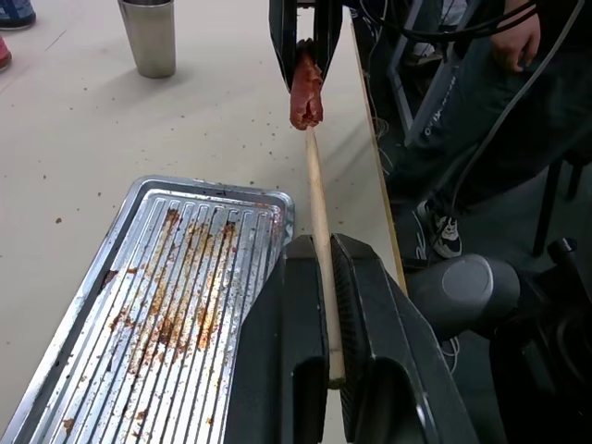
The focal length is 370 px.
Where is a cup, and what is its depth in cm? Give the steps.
Position in the image: (150, 36)
Opposite edges: (129, 39), (174, 38)
Apparent size = sqrt((174 - 129)^2 + (39 - 38)^2) = 45 px
Actual size ≈ 4.9 cm
Distance from the camera = focal length * actual size / apparent size = 370 * 4.9 / 45 = 40.3 cm
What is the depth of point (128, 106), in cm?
39.1
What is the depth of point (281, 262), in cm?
7.9
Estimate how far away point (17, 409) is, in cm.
19.3
